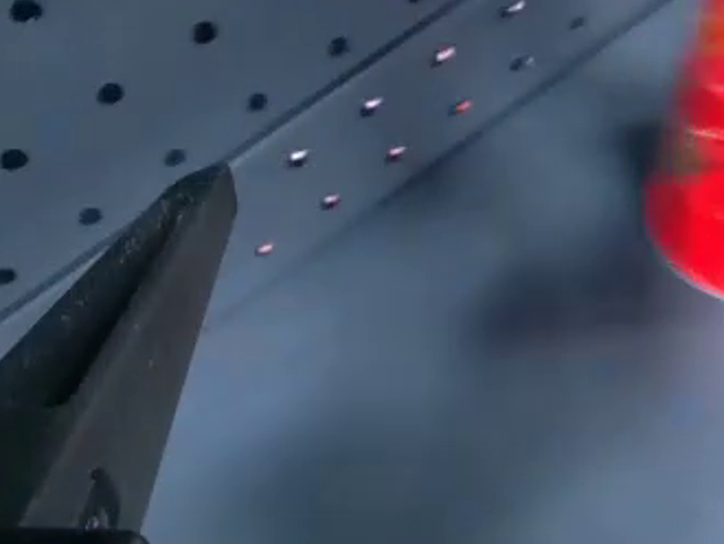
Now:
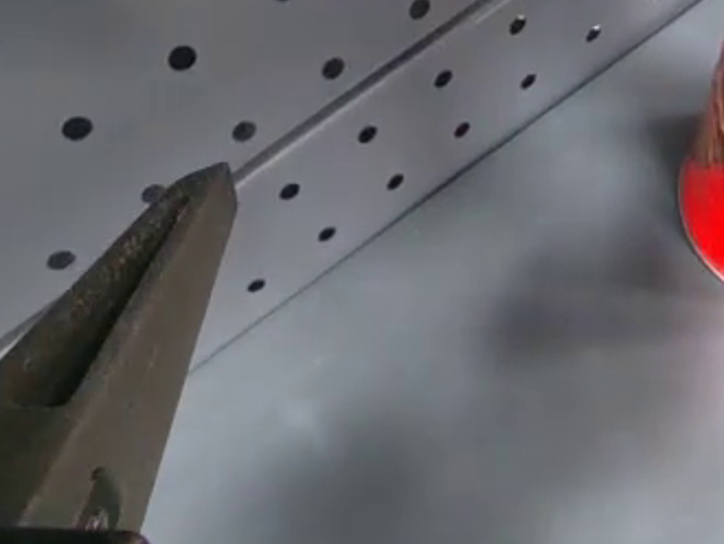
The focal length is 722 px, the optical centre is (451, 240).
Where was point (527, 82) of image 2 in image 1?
[516, 65]
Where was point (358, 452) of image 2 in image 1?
[357, 401]
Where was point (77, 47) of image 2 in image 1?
[113, 19]
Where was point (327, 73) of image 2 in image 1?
[333, 50]
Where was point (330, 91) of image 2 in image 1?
[335, 67]
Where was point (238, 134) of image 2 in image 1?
[251, 105]
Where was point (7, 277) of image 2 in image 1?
[41, 231]
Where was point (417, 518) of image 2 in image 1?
[411, 459]
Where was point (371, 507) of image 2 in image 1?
[369, 450]
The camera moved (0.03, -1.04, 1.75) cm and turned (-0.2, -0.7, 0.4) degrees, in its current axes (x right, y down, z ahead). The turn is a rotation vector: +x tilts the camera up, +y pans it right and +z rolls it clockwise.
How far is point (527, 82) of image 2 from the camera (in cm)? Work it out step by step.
Same point in image 1: (516, 65)
Lens distortion: small
Corrected for the turn = (516, 65) rotated by (0.2, 0.7, -0.4) degrees = (524, 62)
Shift in y = 62 - 82 = -20 px
Pixels from centre = 62 - 240 = -178 px
Depth = (focal length * move down - pixels from centre * move ahead) / shift = (722 * (-1.04) - (-178) * 1.75) / (-20) = (-750.88 - (-311.5)) / (-20) = -439.38 / (-20) = 22.0 cm
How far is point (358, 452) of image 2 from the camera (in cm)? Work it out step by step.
Same point in image 1: (357, 401)
Lens distortion: small
Corrected for the turn = (357, 401) rotated by (0.2, 0.7, -0.4) degrees = (367, 399)
Shift in y = 399 - 452 = -53 px
Pixels from centre = 399 - 240 = 159 px
Depth = (focal length * move down - pixels from centre * move ahead) / shift = (722 * (-1.04) - 159 * 1.75) / (-53) = (-750.88 - 278.25) / (-53) = -1029.13 / (-53) = 19.4 cm
